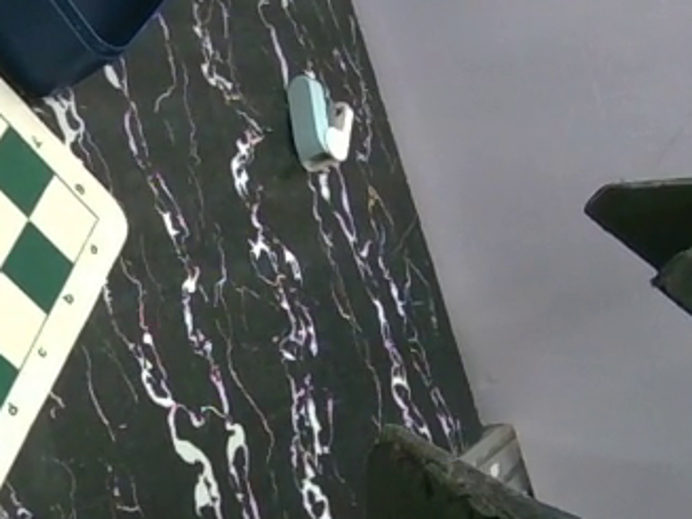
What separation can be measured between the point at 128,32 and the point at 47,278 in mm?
152

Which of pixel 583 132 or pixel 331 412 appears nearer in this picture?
pixel 331 412

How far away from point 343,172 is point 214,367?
25.2 cm

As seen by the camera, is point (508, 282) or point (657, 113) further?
point (508, 282)

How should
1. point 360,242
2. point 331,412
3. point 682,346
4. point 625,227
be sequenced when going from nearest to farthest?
1. point 625,227
2. point 331,412
3. point 360,242
4. point 682,346

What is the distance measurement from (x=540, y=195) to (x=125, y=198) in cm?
41.6

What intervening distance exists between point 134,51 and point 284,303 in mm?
199

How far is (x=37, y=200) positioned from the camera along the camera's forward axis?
0.470 meters

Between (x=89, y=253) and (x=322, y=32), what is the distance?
0.370 meters

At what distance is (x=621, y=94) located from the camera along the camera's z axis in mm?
798

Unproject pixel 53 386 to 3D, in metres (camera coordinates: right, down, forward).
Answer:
(-0.148, 0.065, 0.449)

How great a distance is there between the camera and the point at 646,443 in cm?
83.2

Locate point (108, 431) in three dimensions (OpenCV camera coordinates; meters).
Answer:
(-0.126, 0.092, 0.475)

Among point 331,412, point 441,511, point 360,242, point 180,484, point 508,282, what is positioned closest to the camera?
point 441,511

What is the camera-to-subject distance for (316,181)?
72.6 cm

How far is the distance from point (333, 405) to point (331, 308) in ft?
0.242

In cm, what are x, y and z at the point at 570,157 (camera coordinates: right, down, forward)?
(17.4, -8.1, 82.2)

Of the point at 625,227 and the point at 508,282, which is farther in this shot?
the point at 508,282

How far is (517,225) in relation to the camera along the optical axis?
2.782 feet

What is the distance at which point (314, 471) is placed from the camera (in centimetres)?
62.8

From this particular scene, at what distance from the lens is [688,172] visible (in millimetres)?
787

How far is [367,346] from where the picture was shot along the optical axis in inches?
28.65

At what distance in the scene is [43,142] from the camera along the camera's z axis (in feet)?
1.592
